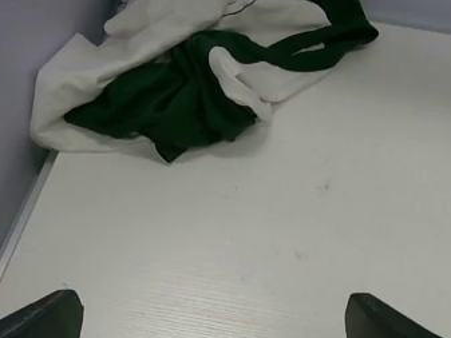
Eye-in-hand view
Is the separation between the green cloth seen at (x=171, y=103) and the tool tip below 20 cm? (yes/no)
No

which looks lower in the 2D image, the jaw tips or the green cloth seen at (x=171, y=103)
The jaw tips

